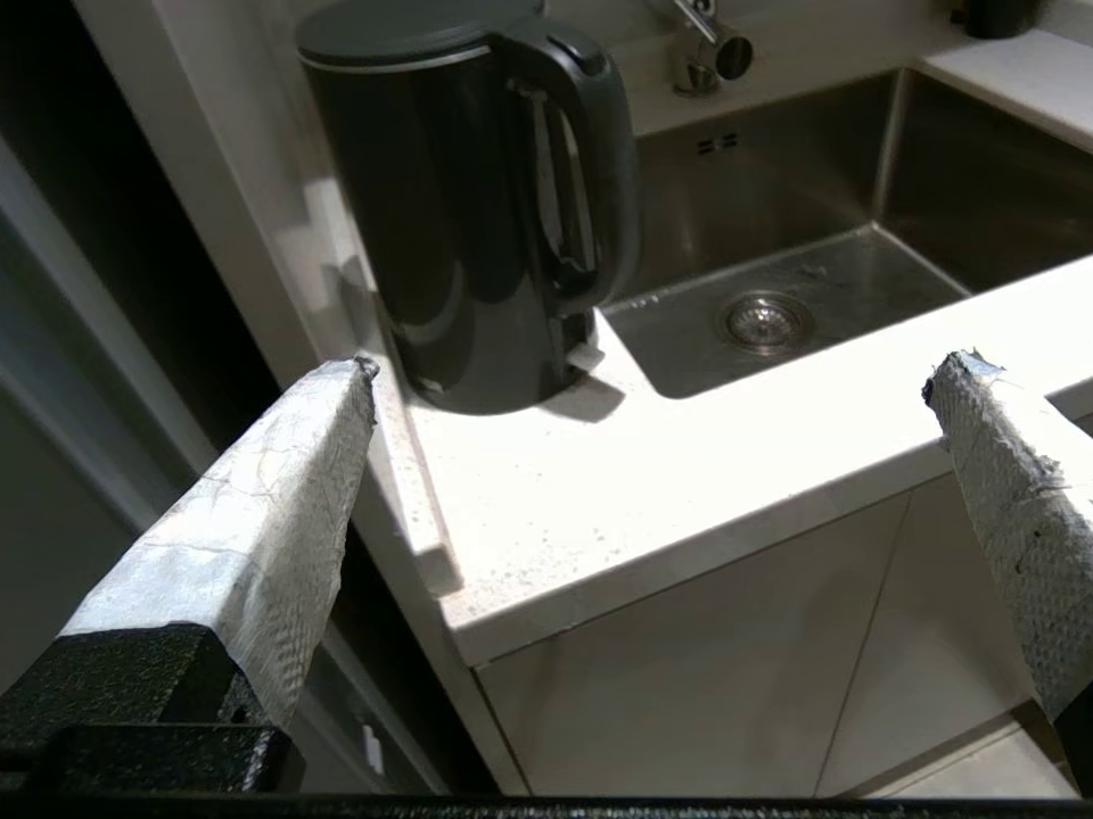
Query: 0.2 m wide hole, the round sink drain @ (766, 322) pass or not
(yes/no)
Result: yes
